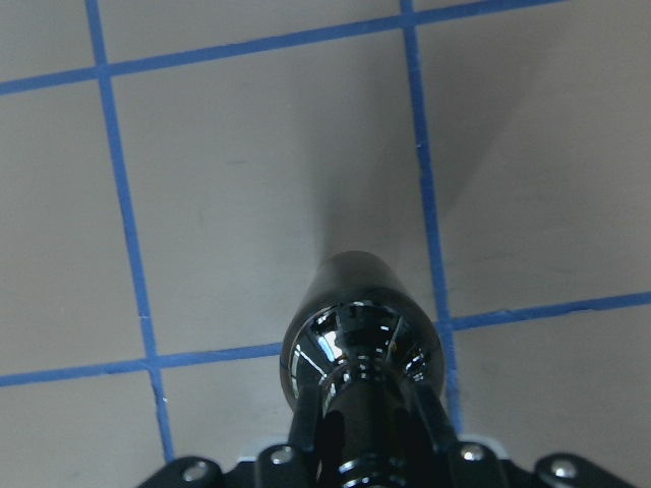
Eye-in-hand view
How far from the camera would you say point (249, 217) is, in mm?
approx. 377 mm
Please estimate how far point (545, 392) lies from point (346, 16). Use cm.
approx. 33.8 cm
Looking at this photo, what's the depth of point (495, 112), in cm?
approx. 36.2 cm
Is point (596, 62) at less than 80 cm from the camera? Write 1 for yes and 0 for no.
1
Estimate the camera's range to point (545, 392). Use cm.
approx. 38.3 cm
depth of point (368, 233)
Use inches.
approx. 14.8 in
